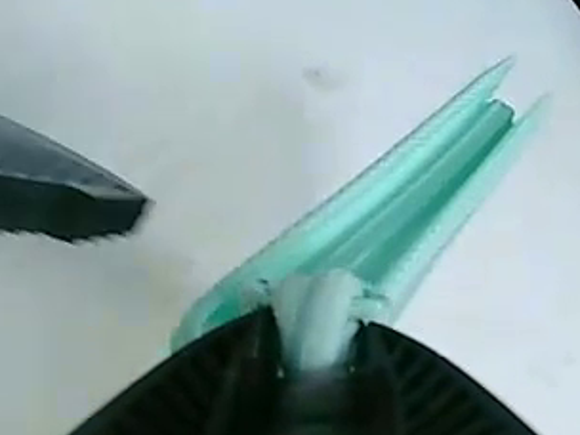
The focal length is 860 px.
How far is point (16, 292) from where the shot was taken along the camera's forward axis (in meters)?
0.365

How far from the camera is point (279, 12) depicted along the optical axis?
0.484 meters

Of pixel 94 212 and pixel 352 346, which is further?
pixel 94 212

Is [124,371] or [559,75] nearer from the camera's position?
[124,371]

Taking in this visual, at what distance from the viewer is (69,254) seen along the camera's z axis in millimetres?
380

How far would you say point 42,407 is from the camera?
1.139 feet

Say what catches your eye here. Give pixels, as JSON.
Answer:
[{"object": "pouch", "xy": [390, 195]}]

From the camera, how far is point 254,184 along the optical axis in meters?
0.426

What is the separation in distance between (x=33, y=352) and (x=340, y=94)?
0.212 meters

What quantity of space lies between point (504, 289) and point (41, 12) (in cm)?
27.2

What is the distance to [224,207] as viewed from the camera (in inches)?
16.31

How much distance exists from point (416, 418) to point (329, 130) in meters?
0.352

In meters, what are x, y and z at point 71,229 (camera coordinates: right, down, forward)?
(-0.045, 0.003, 0.184)

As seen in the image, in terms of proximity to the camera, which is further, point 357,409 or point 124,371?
point 124,371

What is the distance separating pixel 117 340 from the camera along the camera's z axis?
0.368 m

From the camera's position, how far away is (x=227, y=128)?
0.437m

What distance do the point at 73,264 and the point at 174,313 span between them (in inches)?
1.89

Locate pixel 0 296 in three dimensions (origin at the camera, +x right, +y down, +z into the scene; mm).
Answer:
(-118, 32, 363)
